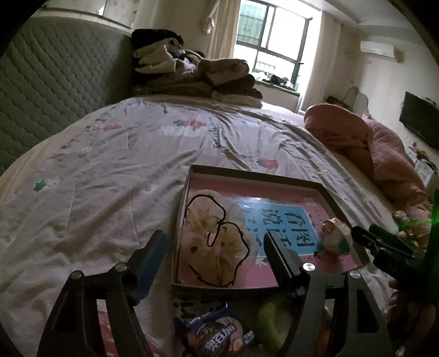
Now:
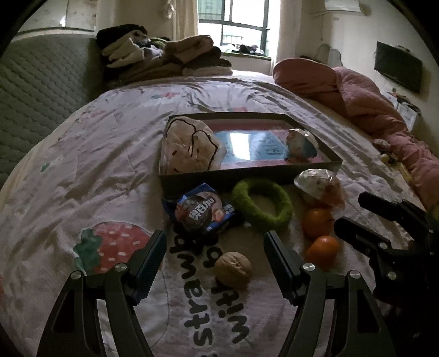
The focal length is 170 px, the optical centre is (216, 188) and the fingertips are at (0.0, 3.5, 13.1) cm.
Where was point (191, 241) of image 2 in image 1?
out of view
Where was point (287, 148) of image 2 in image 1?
[319, 237]
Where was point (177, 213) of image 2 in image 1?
[191, 340]
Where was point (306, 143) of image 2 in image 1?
[342, 241]
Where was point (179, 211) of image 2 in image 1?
[194, 340]
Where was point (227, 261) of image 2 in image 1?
out of view
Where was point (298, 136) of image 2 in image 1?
[336, 233]
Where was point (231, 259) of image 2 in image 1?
out of view
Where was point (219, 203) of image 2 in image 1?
[240, 330]
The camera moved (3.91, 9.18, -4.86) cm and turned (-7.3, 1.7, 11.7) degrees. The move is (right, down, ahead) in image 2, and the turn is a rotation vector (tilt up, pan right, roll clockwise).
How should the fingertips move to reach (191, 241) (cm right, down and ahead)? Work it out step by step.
Same point in image 1: out of view, so can't triangulate
Depth: about 15.4 cm
Right of the camera: about -2.4 cm
Down from the camera: about 5.1 cm
From the fingertips = (right, down, depth) - fingertips = (-2.4, 5.1, 15.4) - (0.0, 3.5, 13.1) = (-2.4, 1.6, 2.3) cm
Between the fingers? no
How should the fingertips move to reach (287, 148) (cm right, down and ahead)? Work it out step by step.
Same point in image 1: (319, 237)
Lens distortion: too large to triangulate
Depth: about 28.0 cm
Right of the camera: about 12.8 cm
Down from the camera: about -7.2 cm
From the fingertips = (right, down, depth) - fingertips = (12.8, -7.2, 28.0) - (0.0, 3.5, 13.1) = (12.8, -10.7, 14.9) cm
Between the fingers? no
